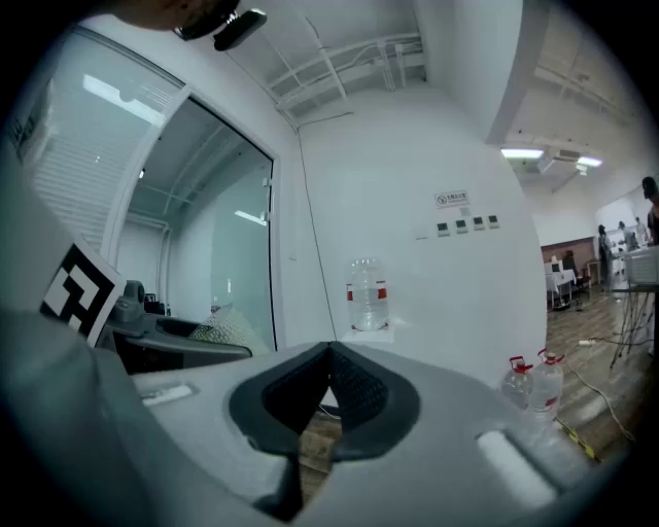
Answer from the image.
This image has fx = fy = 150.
distance from camera to point <454, 300>: 88.4 cm
point <312, 309> observed depth: 128.2 cm
Euclidean distance point <312, 309> to point <273, 294>: 36.1 cm
point <293, 225> camera range: 142.7 cm
depth reading for point <337, 334>: 117.5 cm
